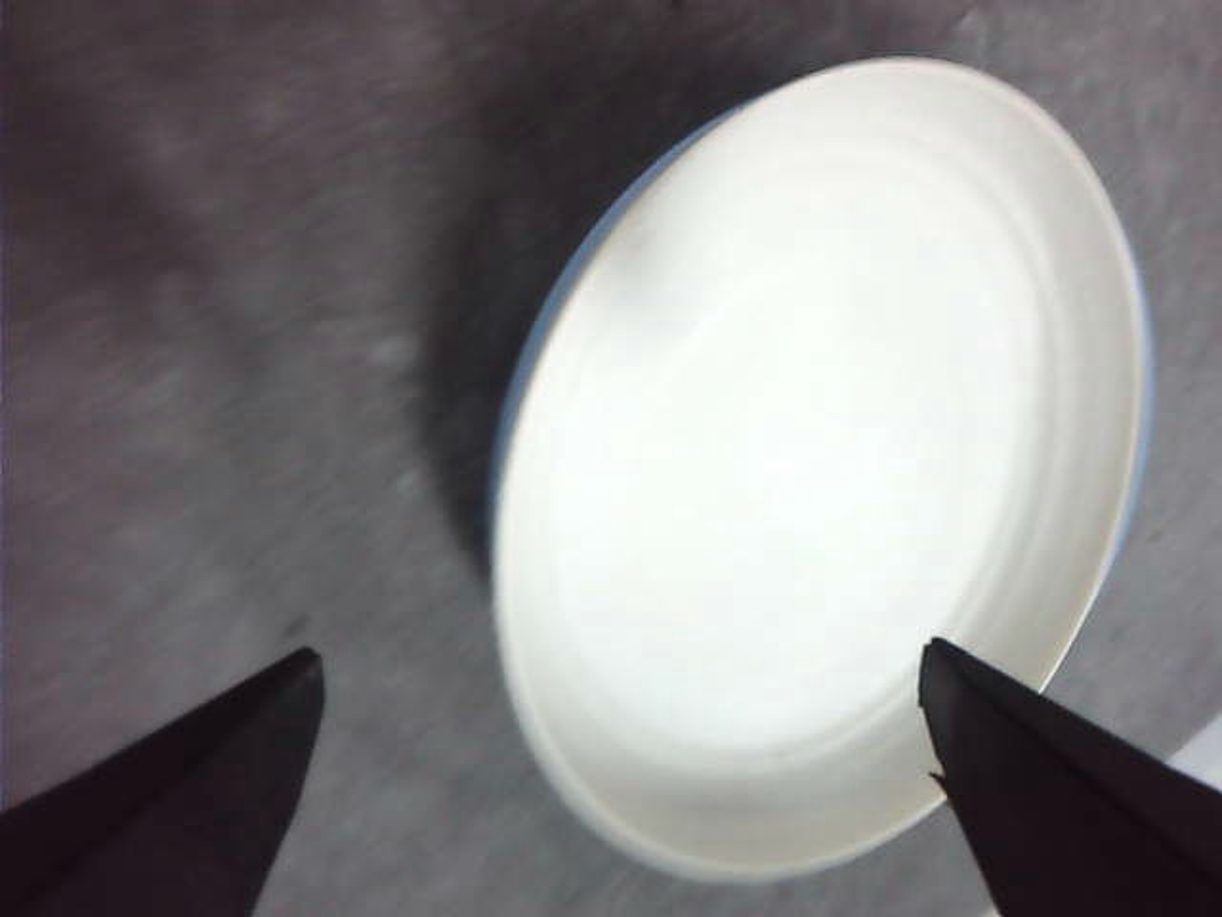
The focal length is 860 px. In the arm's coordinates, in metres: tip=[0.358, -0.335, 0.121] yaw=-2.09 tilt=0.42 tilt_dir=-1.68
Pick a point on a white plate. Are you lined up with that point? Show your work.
White plate: pixel (825, 415)
Where the gripper would land: (505, 538)
Error right in the picture: about 0.093 m
Error up in the picture: about 0.019 m
Picture right, in the arm's axes = (cos(yaw), sin(yaw)) = (cos(-2.09), sin(-2.09)) = (-0.496, -0.868)
Picture up, in the arm's axes = (-sin(yaw), cos(yaw)) = (0.868, -0.496)
Move = error right * picture right + error up * picture up = 0.093 * (-0.496, -0.868) + 0.019 * (0.868, -0.496) = (-0.030, -0.090) m
New position = tip + move = (0.358, -0.335) + (-0.030, -0.090) = (0.328, -0.425) m
Distance to move = sqrt((-0.030)^2 + (-0.090)^2) = 0.095 m
Lined up (within 0.02 m)? 0.095 >= 0.02, so no
